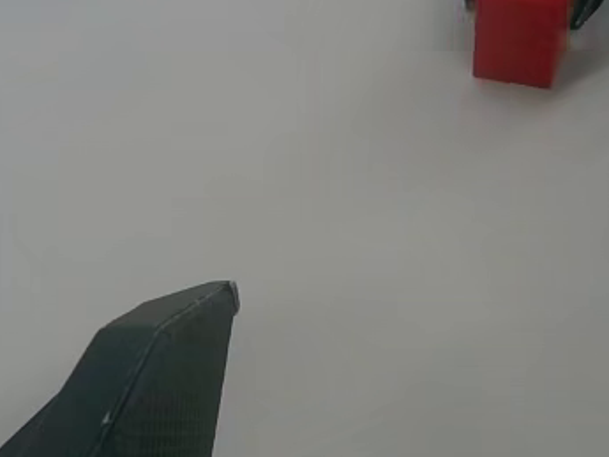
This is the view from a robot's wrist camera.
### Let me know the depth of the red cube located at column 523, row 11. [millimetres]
230 mm

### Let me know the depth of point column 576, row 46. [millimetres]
251 mm

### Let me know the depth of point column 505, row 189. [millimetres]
212 mm

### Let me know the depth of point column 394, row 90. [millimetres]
252 mm

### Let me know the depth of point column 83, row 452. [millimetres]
62 mm

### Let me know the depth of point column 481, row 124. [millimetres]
234 mm

